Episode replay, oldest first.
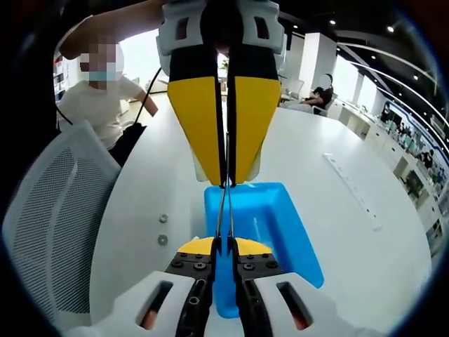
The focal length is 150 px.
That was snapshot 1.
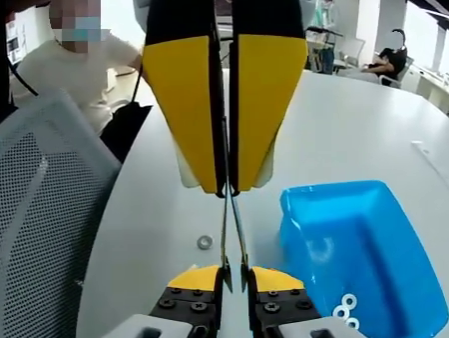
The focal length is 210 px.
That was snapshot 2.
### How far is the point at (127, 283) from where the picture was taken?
16.0 cm.

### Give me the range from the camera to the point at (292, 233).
15.4 cm.

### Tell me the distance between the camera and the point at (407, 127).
38.7 cm.

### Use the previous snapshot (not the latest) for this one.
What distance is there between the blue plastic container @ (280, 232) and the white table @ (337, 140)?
57.7 cm.

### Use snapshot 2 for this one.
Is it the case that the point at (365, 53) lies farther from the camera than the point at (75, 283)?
Yes.

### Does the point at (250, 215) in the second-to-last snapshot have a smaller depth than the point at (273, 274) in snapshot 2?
No.

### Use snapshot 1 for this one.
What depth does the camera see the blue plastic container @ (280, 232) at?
20.4 cm.

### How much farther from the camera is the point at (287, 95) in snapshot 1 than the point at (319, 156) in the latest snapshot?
252.4 cm.

